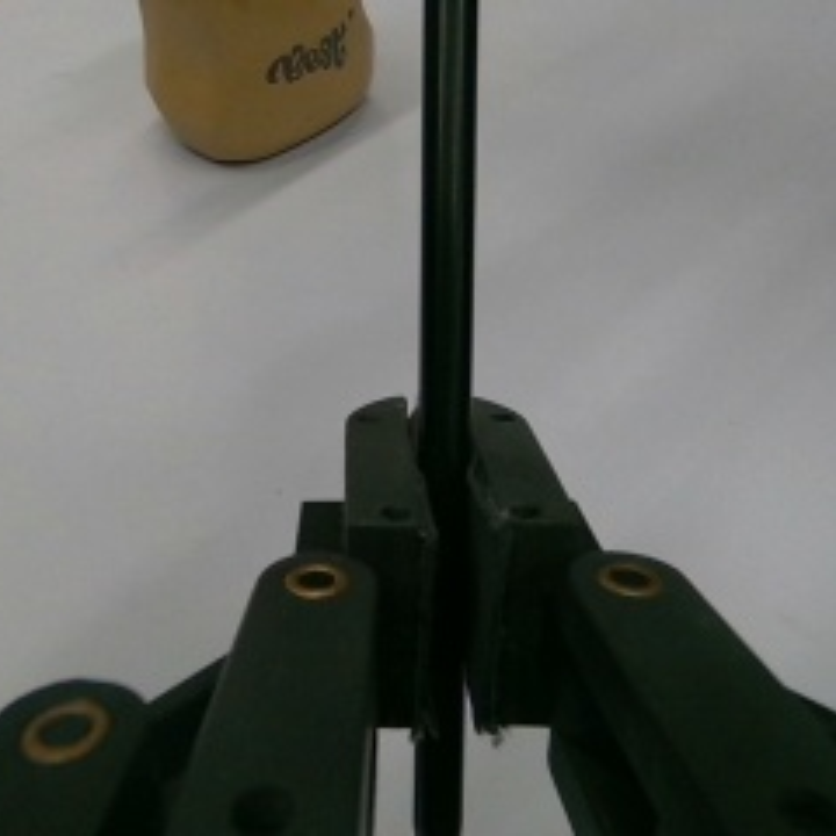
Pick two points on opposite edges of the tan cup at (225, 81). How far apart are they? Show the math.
Actual size ≈ 7.9 cm
Edges: (148, 81), (367, 81)
Size in pixels = 367 − 148 = 219 px
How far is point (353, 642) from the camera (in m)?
0.064
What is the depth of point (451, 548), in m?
0.091
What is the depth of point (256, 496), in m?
0.193
